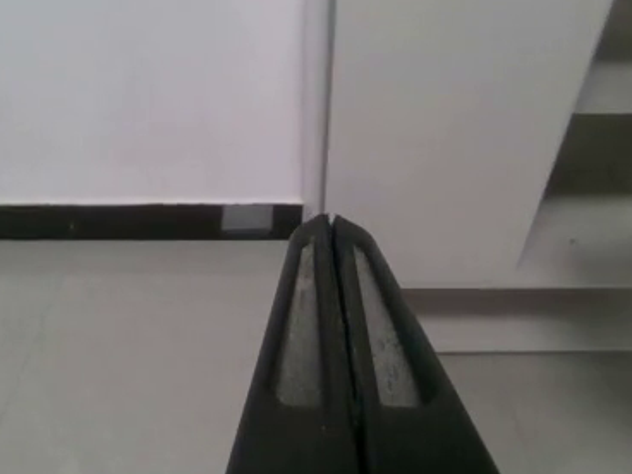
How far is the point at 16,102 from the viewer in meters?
0.64

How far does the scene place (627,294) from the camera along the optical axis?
678 millimetres

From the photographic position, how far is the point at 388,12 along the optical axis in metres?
0.40

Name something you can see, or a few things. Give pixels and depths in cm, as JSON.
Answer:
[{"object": "floor", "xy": [47, 392], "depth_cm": 58.3}]

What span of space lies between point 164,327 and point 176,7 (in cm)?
36.0

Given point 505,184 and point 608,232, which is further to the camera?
point 608,232

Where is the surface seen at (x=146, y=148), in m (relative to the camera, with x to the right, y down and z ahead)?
(-0.214, -0.110, 0.691)

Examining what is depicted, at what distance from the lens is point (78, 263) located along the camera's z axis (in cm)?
72.1

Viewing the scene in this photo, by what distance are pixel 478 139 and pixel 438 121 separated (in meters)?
0.04

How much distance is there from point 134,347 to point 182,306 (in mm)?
78

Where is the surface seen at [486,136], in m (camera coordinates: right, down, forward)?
(0.138, -0.082, 0.471)

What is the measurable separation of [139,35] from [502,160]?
40.7 centimetres

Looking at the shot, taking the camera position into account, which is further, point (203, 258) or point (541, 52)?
point (203, 258)

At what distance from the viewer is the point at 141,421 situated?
1.853ft

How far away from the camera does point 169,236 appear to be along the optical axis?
29.89 inches

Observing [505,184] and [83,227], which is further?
[83,227]

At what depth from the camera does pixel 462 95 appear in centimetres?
44.7

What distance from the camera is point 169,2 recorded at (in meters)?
0.59
